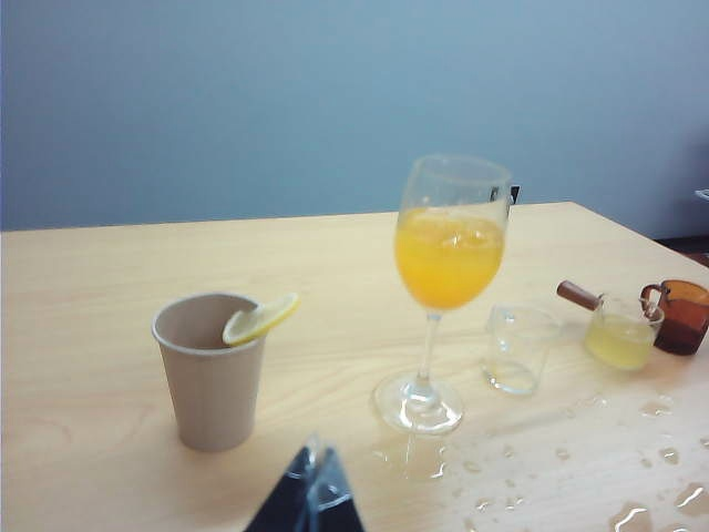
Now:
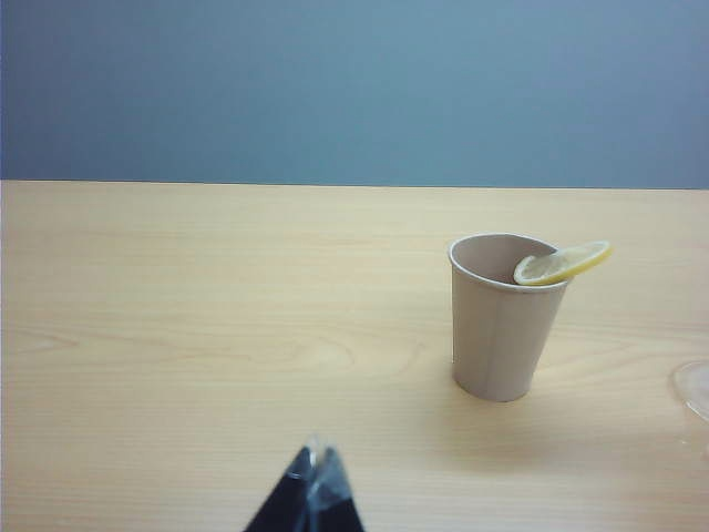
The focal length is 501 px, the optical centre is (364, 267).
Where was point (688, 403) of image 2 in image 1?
[382, 415]
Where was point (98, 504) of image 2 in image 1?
out of view
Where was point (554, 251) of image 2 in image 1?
[256, 306]
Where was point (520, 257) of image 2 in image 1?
[231, 312]
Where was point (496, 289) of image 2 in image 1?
[196, 358]
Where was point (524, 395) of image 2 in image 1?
[247, 438]
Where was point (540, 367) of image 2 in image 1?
[265, 406]
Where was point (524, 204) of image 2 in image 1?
[270, 235]
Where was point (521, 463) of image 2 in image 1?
[236, 510]
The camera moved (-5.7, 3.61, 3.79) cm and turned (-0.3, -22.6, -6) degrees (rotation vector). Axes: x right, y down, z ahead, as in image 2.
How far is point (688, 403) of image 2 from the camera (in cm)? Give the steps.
In image 1: (382, 415)
Lens distortion: small
Without the rotation = (382, 415) rotated by (0.3, 22.6, 6) degrees = (575, 438)
Disparity in x = 575 − 688 = -113 px
Pixels from centre = 575 − 364 = 211 px
Depth = (focal length × move right − pixels from centre × move ahead) ÷ disparity = (501 × (-5.7) − 211 × 3.79) ÷ (-113) = (-2855.7 − 799.69) ÷ (-113) = -3655.39 ÷ (-113) = 32.3 cm
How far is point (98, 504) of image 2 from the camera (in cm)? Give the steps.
In image 1: out of view, so can't triangulate
Depth by eye ≈ 26.4 cm
